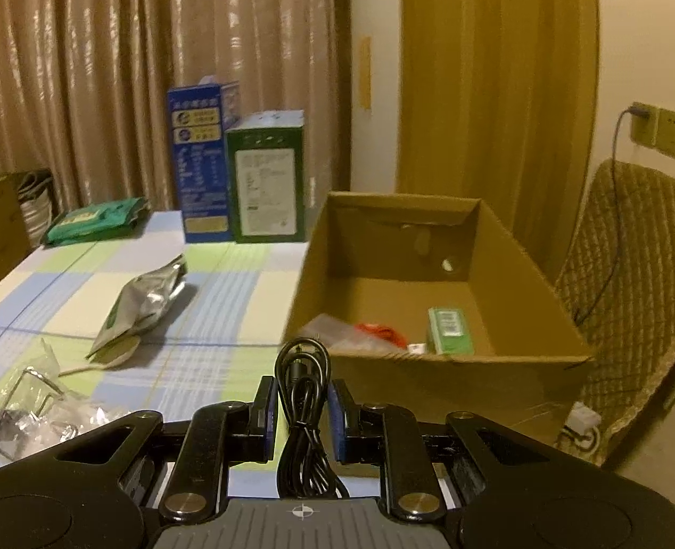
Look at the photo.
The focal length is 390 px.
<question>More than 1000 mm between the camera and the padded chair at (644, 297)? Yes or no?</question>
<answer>no</answer>
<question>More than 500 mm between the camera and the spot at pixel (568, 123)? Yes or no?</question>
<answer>yes</answer>
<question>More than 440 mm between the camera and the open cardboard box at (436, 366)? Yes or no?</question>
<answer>no</answer>
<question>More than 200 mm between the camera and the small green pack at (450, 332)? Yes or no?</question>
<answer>yes</answer>
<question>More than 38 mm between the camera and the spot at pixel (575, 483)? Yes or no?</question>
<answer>yes</answer>
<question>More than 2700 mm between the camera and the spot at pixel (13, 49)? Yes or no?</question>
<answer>no</answer>
